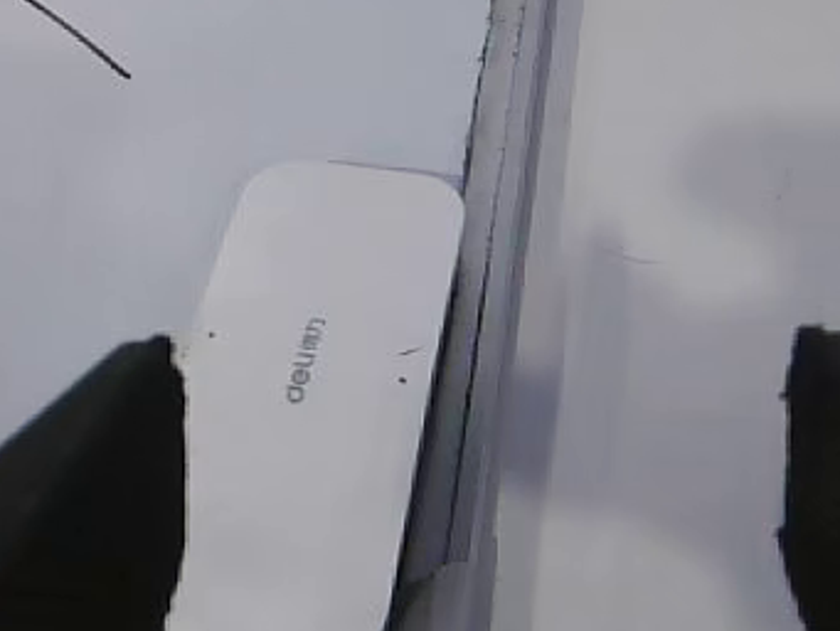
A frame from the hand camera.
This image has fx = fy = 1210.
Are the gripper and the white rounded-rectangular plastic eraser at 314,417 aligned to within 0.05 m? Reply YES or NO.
NO
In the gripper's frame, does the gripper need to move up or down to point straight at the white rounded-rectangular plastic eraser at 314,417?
Move down.
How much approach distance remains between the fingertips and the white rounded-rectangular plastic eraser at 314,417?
0.14 m from the fingertips.
